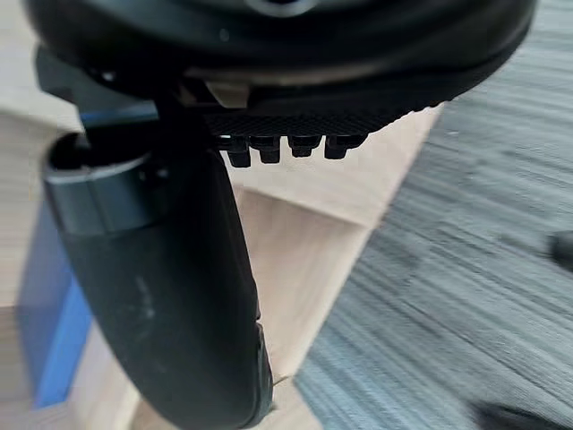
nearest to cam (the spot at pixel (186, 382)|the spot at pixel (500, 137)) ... The spot at pixel (186, 382).
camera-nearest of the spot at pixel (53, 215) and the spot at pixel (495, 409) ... The spot at pixel (53, 215).
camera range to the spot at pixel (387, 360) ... 22.7 inches.
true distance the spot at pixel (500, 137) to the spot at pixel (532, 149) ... 2.2 inches.
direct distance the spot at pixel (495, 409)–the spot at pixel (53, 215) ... 26.4 inches.
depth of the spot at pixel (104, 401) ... 13.4 inches.
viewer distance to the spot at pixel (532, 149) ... 19.2 inches.
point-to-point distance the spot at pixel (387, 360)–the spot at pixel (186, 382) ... 24.5 inches.
